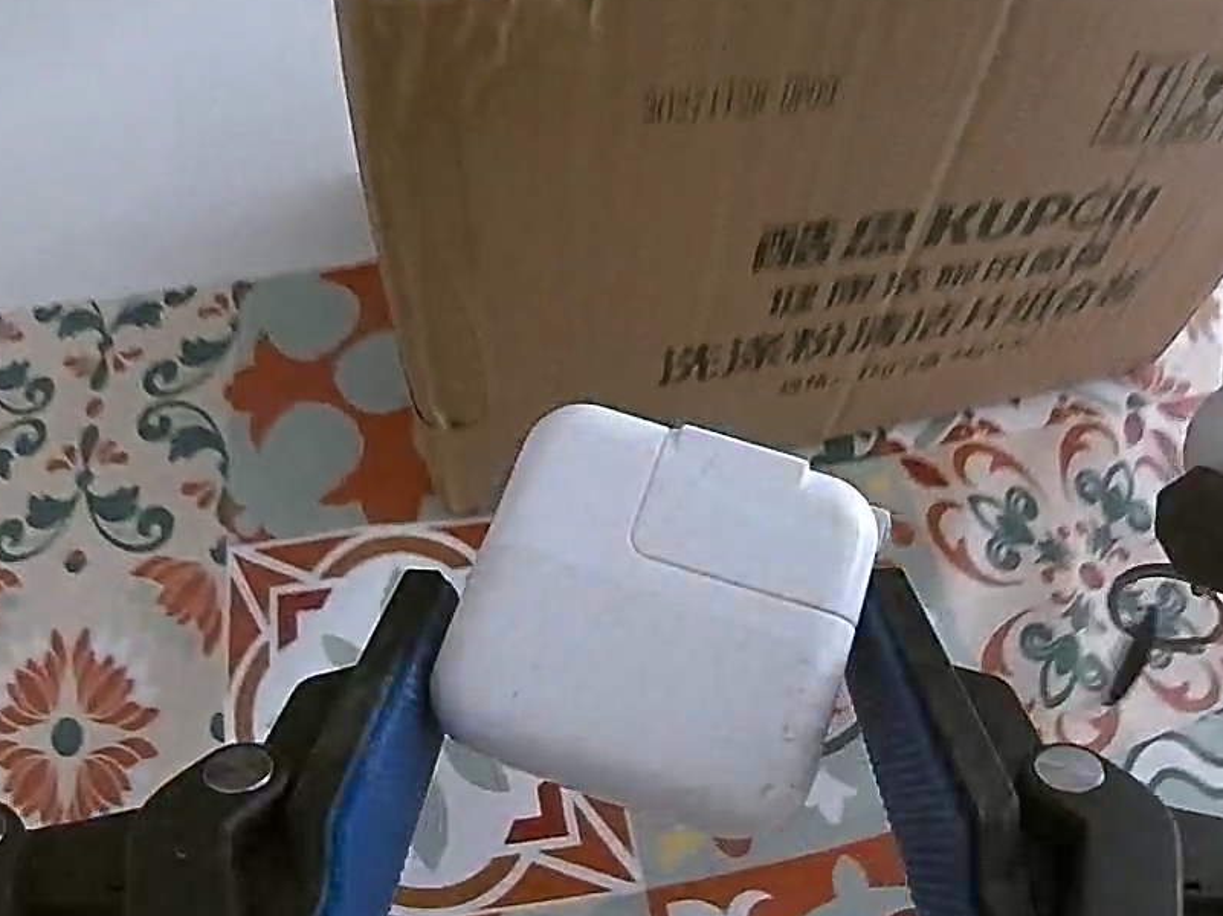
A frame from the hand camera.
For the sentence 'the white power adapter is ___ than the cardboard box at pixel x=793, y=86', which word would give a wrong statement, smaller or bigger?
Bigger
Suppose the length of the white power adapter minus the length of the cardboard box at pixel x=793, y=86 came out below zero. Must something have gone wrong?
No
